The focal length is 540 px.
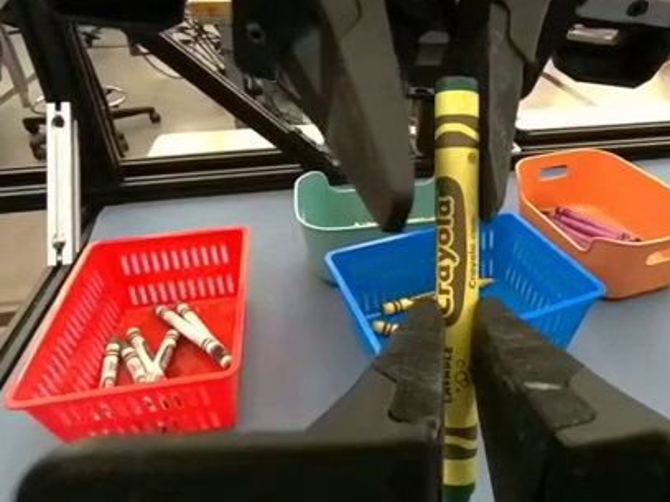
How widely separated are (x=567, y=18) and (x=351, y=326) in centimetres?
28.1

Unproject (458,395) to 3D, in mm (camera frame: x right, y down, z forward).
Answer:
(23, 27, 99)

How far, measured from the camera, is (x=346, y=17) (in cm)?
10.7

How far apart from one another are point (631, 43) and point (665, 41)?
1.2 cm

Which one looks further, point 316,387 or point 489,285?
point 489,285

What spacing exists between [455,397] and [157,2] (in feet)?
0.427

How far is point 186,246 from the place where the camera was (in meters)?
0.408

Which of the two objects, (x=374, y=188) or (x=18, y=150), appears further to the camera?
(x=18, y=150)

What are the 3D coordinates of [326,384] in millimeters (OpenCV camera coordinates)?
(-4, 85, 348)

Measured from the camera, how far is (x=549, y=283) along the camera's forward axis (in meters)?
0.358

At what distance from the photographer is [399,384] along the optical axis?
0.070m

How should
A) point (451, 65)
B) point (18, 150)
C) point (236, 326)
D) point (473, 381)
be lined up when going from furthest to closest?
point (18, 150), point (236, 326), point (451, 65), point (473, 381)

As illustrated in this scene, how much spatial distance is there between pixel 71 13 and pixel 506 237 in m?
0.326

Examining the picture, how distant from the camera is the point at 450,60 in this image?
0.144m

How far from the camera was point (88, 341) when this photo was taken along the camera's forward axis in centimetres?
36.5

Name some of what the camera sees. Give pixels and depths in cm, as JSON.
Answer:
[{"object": "yellow-green crayon", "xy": [455, 231], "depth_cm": 9.9}]

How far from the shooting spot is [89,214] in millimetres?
554

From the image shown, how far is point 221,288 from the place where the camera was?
16.61 inches
